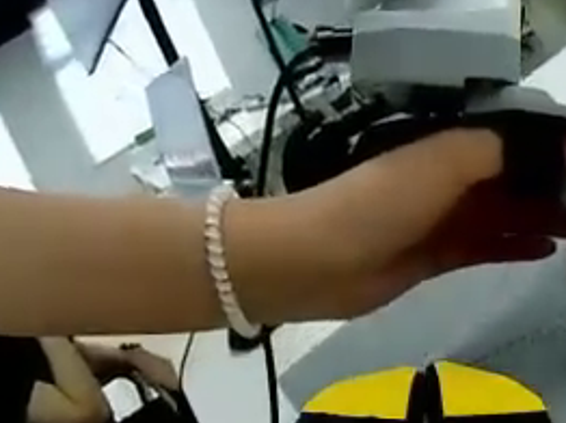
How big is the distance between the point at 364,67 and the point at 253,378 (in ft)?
1.441

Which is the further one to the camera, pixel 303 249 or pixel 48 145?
pixel 48 145

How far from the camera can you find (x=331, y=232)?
14.8 centimetres

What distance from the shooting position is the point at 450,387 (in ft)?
0.300

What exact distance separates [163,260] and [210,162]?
0.716m

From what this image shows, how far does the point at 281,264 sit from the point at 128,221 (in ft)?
0.193

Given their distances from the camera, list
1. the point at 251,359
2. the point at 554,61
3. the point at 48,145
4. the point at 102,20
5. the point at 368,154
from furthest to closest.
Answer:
the point at 48,145 → the point at 554,61 → the point at 102,20 → the point at 251,359 → the point at 368,154

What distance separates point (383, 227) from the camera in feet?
0.482

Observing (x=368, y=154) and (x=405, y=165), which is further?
(x=368, y=154)

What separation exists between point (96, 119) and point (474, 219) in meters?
4.922

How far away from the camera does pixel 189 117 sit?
87.6 centimetres

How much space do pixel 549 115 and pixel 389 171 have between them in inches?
2.34

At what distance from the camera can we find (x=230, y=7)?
457.8 cm

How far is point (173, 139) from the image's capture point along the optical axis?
99.7cm

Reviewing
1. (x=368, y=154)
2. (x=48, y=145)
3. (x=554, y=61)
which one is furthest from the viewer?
(x=48, y=145)

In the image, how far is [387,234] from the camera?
0.485 ft

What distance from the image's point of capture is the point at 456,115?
0.521 ft

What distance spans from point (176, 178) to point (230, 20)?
4.039 meters

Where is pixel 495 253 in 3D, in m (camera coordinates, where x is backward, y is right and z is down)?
(-0.186, 0.092, 0.020)

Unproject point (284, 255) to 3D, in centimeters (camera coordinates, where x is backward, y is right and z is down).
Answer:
(-15.1, 0.0, 1.5)

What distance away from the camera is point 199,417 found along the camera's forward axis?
1.646 ft

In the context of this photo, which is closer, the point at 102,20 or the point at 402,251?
the point at 402,251

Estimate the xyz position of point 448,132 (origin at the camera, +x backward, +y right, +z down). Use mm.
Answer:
(-152, 58, -28)
